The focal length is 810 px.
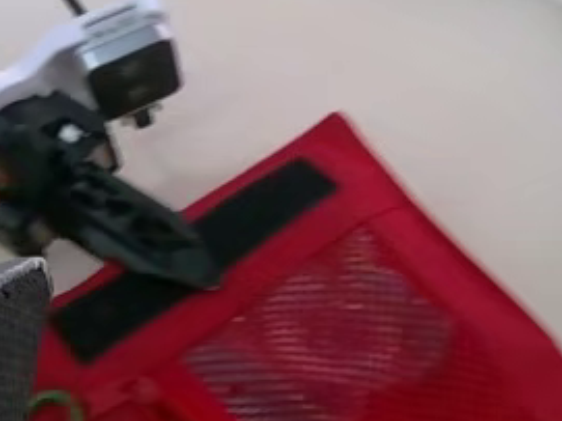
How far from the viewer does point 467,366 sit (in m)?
0.30

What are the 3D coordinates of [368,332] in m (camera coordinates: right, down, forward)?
(0.033, 0.046, 0.308)

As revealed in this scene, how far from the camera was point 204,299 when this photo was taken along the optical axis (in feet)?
1.02

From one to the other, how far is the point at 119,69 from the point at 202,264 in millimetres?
87

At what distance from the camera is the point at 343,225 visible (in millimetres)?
335

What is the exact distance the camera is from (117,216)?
0.31m

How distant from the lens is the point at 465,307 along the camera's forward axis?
319 mm

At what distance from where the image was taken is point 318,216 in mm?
336

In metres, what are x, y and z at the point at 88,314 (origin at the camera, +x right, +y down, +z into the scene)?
(-0.074, 0.039, 0.306)

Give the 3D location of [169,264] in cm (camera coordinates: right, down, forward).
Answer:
(-4.3, 2.0, 30.6)

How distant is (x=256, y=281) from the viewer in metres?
0.32

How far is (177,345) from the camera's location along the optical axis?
0.979 feet

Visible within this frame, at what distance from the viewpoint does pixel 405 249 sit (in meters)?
0.33
